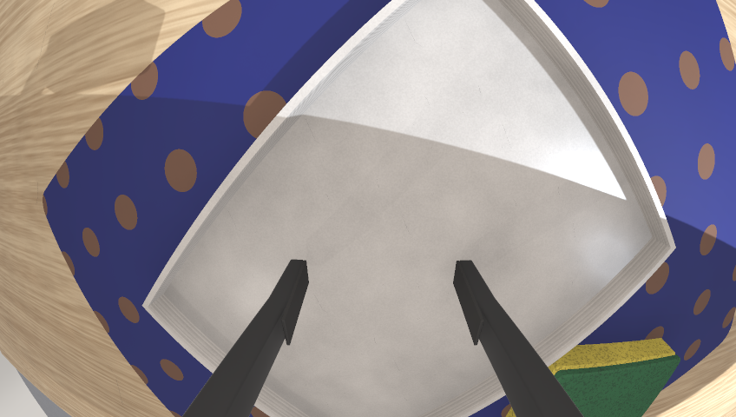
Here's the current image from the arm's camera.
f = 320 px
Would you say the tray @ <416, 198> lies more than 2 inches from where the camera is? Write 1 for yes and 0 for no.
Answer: 1
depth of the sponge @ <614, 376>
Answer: ~4.8 inches
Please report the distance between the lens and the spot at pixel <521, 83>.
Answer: ~4.5 inches
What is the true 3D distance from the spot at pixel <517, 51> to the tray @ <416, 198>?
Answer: ~3.0 inches
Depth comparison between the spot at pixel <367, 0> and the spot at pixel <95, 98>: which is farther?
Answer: The spot at pixel <95, 98>
